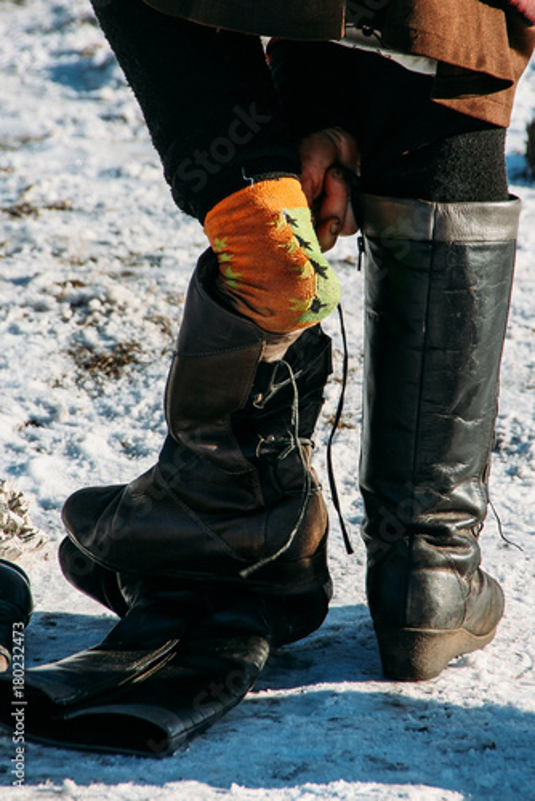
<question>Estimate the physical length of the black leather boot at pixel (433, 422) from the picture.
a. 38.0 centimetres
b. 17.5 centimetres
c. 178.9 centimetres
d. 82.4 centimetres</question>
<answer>a</answer>
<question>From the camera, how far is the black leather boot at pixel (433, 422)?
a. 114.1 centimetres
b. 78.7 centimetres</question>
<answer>a</answer>
